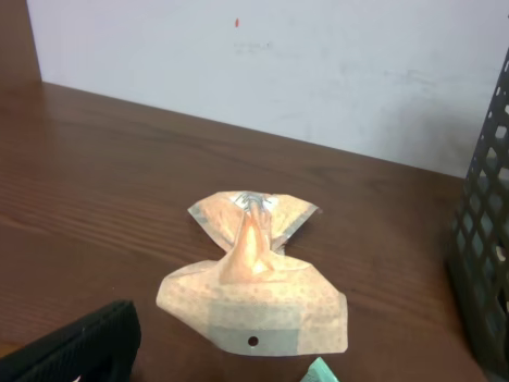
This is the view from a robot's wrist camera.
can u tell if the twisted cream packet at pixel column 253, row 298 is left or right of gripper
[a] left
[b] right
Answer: a
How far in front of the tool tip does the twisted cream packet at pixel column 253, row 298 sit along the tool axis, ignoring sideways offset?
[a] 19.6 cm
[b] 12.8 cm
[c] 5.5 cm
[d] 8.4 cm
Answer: b
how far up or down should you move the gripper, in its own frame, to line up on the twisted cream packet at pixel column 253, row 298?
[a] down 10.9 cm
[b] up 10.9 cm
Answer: a
